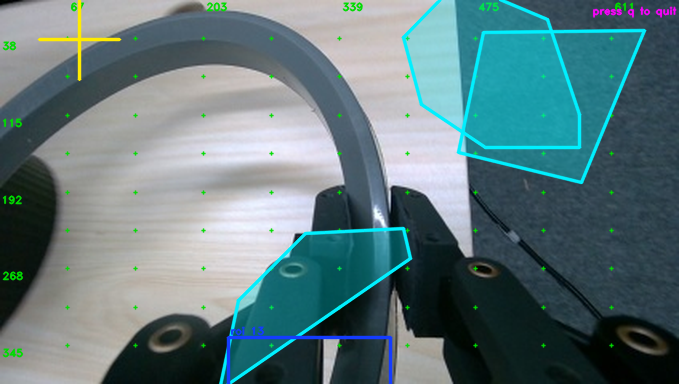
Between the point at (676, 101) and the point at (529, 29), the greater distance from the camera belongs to the point at (529, 29).
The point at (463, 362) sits 66 mm from the camera.
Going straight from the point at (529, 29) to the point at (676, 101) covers 400 mm.
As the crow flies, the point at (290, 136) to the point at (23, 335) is 221 mm.
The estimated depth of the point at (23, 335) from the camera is 230 mm.
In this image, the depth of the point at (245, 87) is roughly 275 mm.
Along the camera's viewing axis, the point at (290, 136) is 243 mm out.
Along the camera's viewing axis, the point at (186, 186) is 248 mm out.
